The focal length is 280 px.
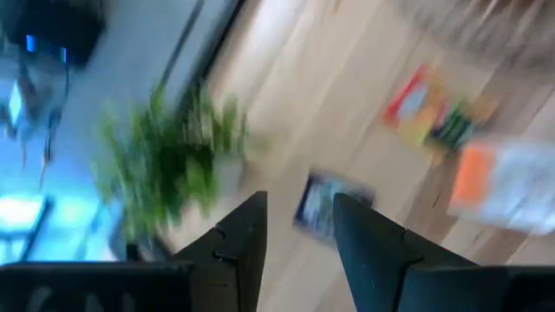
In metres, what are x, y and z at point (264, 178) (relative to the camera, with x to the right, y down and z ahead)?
(-0.019, 0.026, 0.352)

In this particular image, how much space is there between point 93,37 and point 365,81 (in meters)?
2.888

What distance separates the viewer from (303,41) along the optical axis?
346 mm

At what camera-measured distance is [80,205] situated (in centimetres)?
219.3

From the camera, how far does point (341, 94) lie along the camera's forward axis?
314 mm

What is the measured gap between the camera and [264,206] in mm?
93

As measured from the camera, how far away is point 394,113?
282mm

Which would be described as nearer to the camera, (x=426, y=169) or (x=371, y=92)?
(x=426, y=169)

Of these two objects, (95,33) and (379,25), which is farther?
(95,33)

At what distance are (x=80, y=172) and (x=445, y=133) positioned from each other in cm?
266.3

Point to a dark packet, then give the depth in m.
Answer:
(323, 204), 0.308 m

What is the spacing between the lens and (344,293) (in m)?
0.287

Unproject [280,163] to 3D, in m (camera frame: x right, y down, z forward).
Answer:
(0.001, 0.006, 0.343)

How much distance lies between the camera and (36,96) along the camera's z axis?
275.0 centimetres

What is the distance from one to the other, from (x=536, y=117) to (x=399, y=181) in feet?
0.386

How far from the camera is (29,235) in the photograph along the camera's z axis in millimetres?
2474

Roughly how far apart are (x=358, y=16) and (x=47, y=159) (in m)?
3.170

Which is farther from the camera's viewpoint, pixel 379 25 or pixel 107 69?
pixel 107 69
